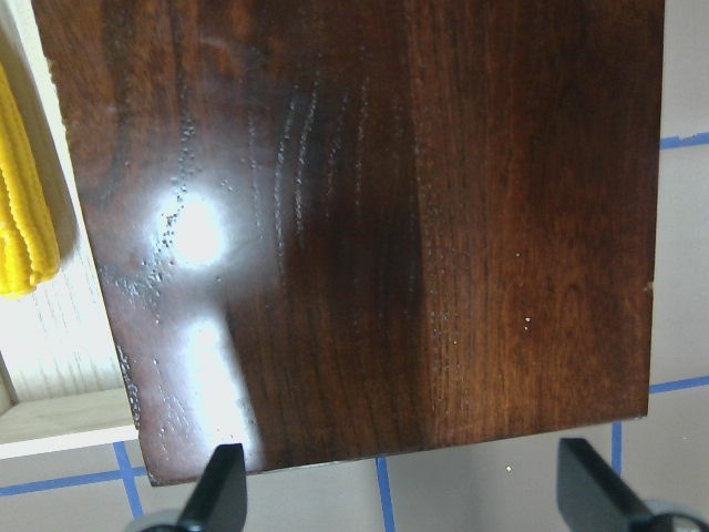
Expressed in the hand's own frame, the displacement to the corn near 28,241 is 18.7 centimetres left, 5.9 centimetres up and 11.7 centimetres forward.
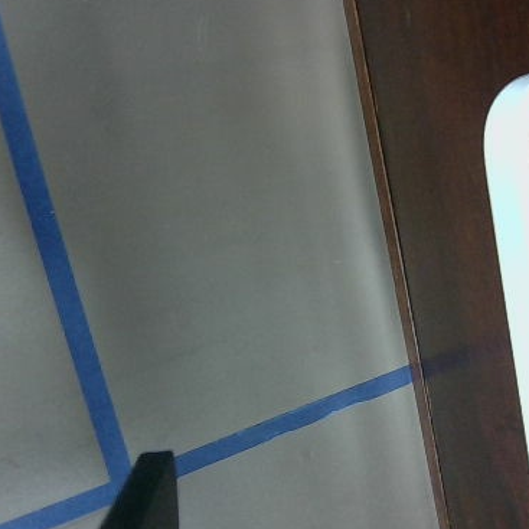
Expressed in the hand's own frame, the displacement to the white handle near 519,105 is 3.5 centimetres right, 8.5 centimetres up and 1.1 centimetres forward.
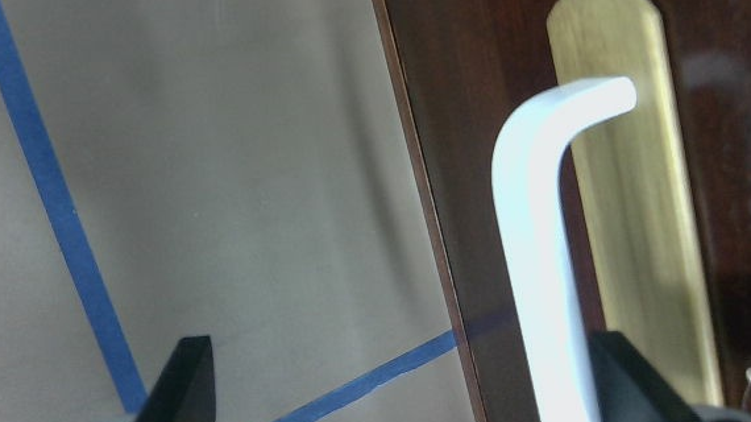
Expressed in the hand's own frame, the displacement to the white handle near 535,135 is 2.8 centimetres right, 5.9 centimetres up and 2.2 centimetres back.
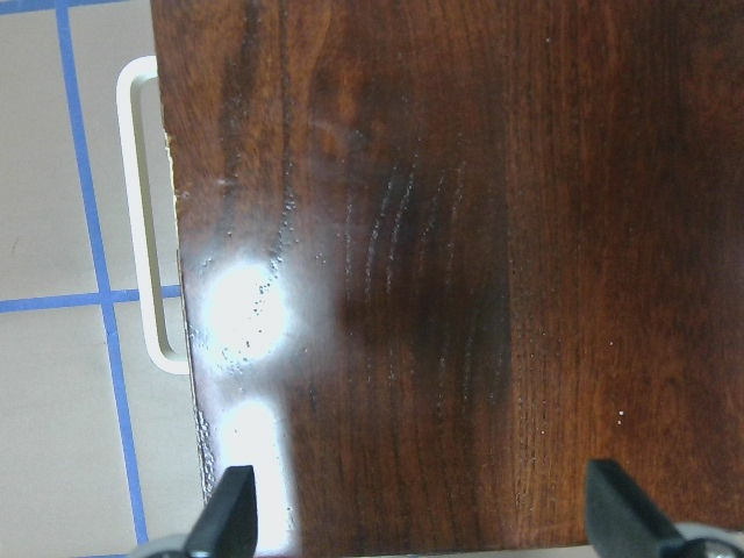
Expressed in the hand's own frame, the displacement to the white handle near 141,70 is 13.3 centimetres left, 15.1 centimetres up and 13.2 centimetres forward.
